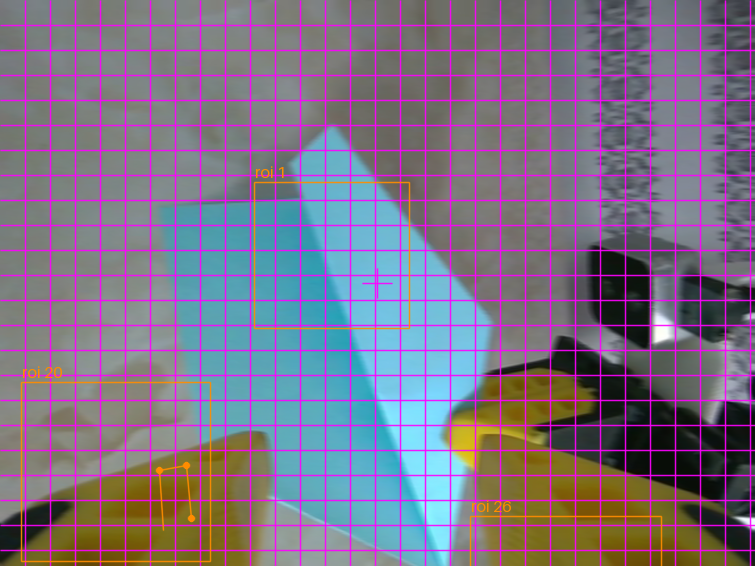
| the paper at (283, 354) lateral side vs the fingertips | left |
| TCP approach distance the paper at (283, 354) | 9.8 cm |
